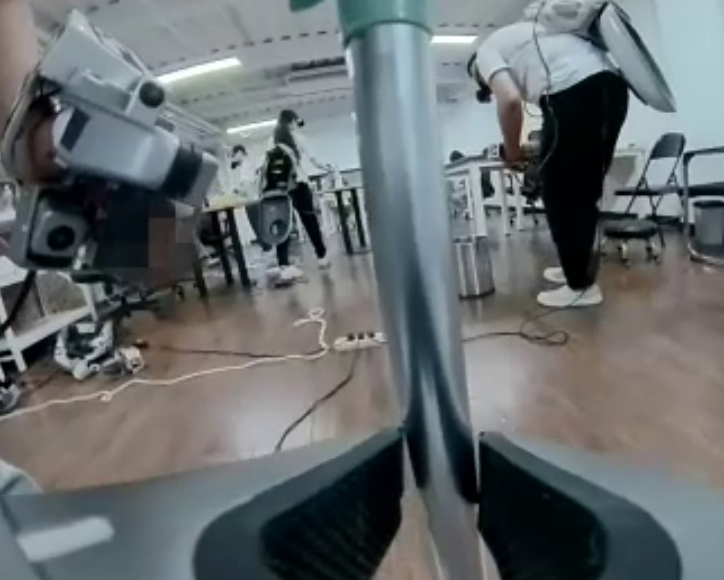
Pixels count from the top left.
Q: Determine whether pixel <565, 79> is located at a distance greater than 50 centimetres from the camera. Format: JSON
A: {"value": true}
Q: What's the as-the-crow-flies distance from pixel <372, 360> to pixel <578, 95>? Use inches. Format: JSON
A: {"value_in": 49.3}
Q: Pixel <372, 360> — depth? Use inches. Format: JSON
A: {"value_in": 51.1}
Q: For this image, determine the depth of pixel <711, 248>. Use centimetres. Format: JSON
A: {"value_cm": 139.6}
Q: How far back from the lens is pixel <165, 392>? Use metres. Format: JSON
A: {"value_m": 1.340}
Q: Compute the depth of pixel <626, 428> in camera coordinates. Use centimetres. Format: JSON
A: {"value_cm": 59.2}
